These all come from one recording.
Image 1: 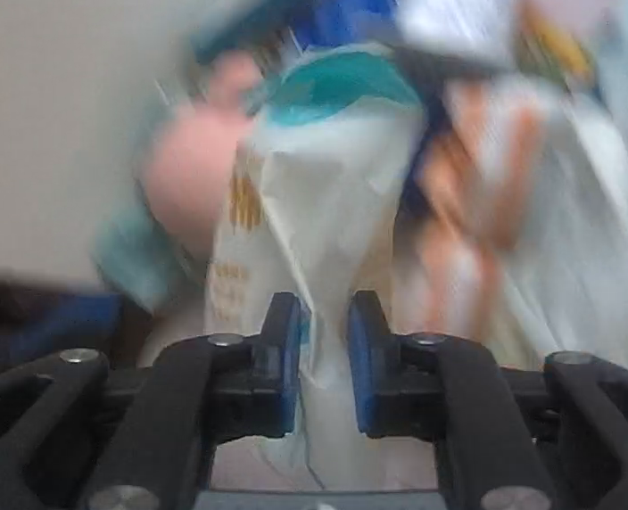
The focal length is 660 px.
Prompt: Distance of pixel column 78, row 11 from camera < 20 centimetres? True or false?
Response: False.

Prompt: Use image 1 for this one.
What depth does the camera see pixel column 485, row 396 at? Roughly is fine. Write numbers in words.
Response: Eight centimetres.

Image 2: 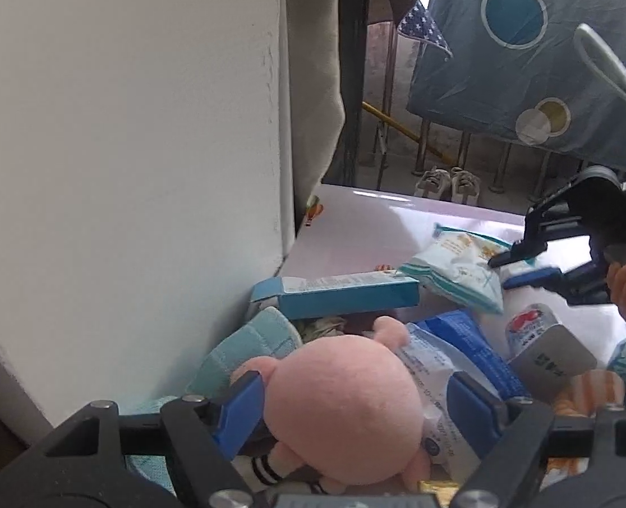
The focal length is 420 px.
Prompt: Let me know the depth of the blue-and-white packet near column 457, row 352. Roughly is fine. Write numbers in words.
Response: Twenty-seven centimetres.

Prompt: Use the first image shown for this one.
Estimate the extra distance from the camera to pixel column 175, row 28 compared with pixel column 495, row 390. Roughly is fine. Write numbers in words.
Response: Thirty-eight centimetres.

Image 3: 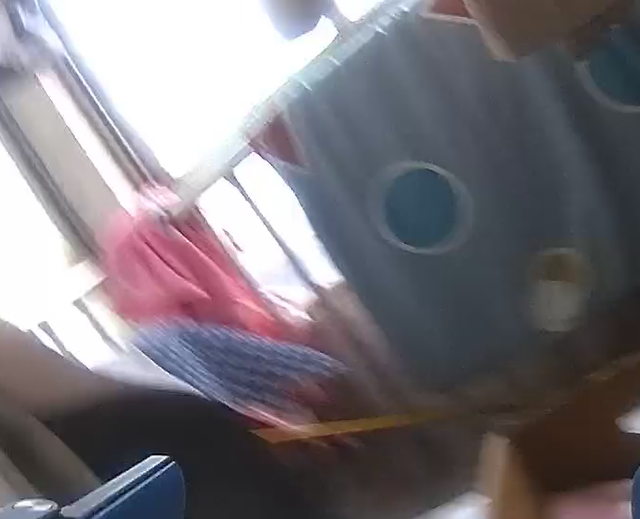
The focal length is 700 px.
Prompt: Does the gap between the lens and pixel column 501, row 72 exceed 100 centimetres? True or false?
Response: True.

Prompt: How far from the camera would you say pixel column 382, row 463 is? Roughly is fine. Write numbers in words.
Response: One hundred eighty-nine centimetres.

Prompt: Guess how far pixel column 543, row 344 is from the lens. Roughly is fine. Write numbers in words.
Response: One hundred fifty-nine centimetres.

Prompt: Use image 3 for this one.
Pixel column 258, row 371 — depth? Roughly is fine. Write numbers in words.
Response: One hundred twenty-two centimetres.

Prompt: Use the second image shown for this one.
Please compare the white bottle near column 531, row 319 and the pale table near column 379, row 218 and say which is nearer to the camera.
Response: The white bottle.

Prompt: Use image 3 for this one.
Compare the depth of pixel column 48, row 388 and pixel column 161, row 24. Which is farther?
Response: Pixel column 161, row 24.

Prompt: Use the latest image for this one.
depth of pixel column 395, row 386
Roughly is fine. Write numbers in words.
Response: One hundred eighty-seven centimetres.

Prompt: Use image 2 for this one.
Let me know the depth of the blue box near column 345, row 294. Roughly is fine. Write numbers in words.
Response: Thirty-three centimetres.

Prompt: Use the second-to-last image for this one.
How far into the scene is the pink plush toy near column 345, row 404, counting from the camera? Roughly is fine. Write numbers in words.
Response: Twenty-two centimetres.

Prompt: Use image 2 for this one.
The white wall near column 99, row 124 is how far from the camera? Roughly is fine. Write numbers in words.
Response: Seventeen centimetres.

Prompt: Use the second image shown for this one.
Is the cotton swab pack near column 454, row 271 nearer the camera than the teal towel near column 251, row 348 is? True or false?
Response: False.

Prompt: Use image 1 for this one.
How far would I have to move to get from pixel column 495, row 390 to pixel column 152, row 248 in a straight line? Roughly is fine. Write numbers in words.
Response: Forty-two centimetres.

